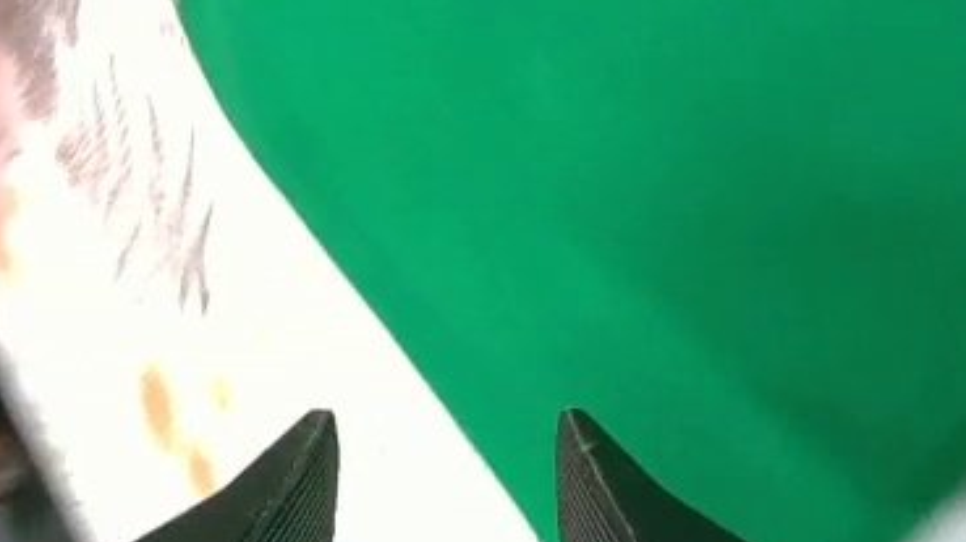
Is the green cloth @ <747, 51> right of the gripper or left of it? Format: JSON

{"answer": "right"}

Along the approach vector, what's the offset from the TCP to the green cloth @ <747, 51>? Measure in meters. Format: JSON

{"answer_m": 0.064}

